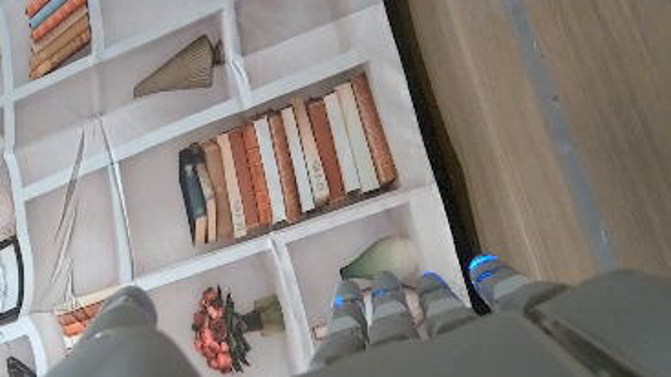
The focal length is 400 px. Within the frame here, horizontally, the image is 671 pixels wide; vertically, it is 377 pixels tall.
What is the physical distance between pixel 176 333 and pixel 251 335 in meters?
0.10

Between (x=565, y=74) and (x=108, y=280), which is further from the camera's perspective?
(x=108, y=280)

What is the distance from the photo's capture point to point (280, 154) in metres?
0.50

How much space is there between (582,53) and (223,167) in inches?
15.05

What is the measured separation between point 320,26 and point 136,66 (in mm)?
263

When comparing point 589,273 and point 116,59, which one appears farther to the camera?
point 116,59

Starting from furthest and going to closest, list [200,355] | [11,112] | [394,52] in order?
[11,112], [394,52], [200,355]

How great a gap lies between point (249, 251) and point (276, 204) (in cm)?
6.2

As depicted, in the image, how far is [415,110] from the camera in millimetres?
500

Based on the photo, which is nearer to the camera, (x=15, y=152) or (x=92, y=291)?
(x=92, y=291)

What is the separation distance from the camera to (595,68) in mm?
220

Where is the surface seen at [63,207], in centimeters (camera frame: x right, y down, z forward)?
(-37.8, 2.4, 51.5)

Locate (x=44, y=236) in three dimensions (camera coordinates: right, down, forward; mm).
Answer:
(-404, 60, 508)

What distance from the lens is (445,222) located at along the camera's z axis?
0.45 meters

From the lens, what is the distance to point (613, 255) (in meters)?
0.23

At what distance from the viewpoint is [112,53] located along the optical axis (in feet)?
1.87

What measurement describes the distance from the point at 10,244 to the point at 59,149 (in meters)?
0.14

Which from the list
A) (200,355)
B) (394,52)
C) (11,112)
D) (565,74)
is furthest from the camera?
(11,112)

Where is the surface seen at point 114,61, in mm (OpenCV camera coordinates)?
(-320, -167, 566)

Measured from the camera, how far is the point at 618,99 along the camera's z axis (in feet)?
0.68

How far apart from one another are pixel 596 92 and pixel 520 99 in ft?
0.26

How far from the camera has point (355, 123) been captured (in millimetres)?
494

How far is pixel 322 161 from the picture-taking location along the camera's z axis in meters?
0.49
